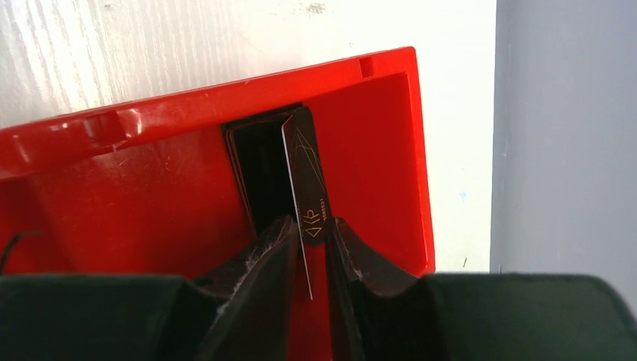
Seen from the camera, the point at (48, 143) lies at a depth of 6.9 centimetres.
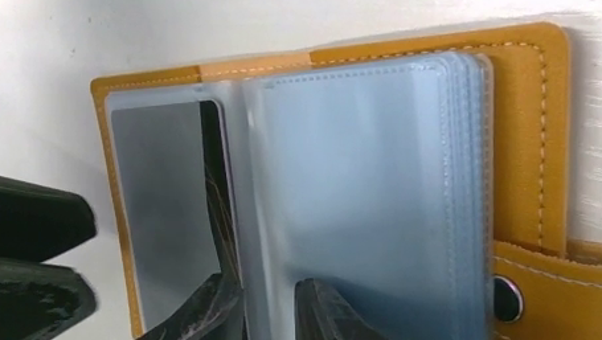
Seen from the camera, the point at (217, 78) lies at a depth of 16.6 centimetres.
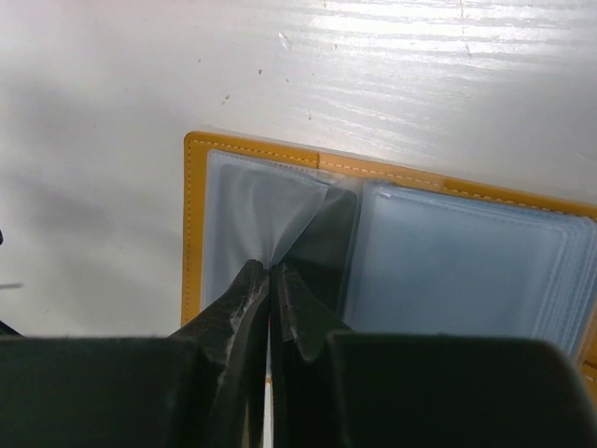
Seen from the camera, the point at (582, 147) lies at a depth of 11.4 centimetres.
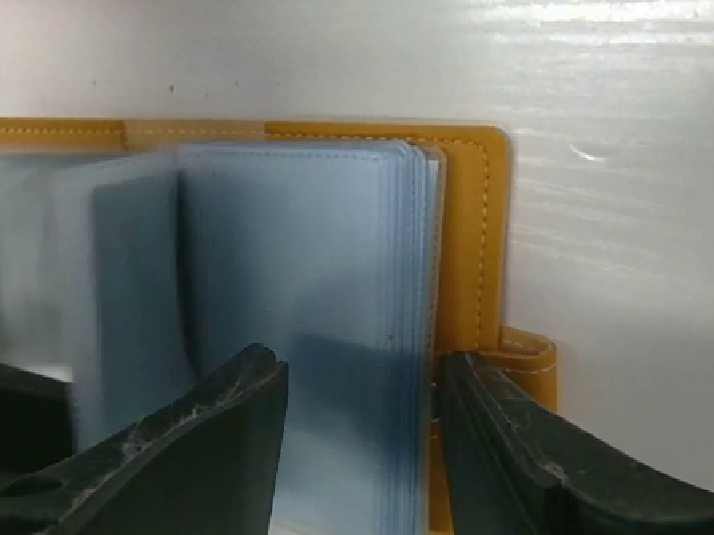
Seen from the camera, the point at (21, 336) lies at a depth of 18.0 centimetres.
